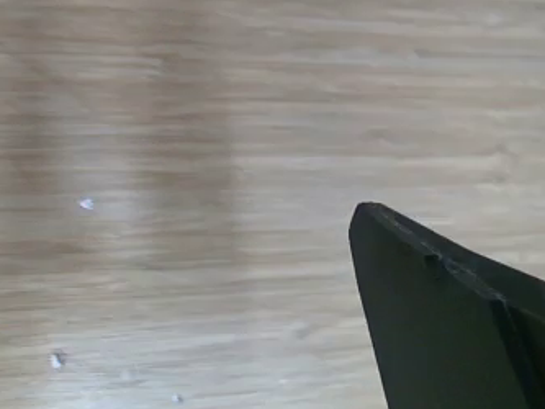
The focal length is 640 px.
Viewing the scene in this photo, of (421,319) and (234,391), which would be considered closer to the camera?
(421,319)

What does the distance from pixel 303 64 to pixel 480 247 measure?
10.6cm

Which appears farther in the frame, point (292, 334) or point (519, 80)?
point (519, 80)

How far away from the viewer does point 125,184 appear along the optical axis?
22.4 centimetres

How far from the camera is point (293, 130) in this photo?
24.7 cm

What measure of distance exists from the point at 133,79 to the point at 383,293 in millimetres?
128

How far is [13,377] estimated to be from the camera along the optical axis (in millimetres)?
212

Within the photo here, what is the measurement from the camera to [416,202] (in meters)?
0.267

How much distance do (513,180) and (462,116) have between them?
0.035 m

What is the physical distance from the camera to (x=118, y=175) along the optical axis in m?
0.222

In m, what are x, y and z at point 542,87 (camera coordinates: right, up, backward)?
(0.114, 0.051, -0.289)

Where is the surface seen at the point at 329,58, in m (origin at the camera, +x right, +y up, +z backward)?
(0.022, 0.057, -0.251)

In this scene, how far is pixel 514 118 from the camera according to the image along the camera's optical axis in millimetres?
284

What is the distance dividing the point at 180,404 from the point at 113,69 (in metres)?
0.122

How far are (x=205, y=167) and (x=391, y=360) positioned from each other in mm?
120

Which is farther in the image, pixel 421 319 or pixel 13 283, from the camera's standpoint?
pixel 13 283

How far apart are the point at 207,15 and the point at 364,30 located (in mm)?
65

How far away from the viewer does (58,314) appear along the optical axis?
217 millimetres

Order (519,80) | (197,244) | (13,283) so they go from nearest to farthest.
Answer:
(13,283), (197,244), (519,80)

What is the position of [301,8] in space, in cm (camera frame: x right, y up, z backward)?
(1.1, 7.6, -24.6)

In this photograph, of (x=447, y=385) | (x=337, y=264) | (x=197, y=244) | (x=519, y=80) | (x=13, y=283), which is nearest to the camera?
(x=447, y=385)

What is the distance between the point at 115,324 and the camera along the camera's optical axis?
8.83 inches

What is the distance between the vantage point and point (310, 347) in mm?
252
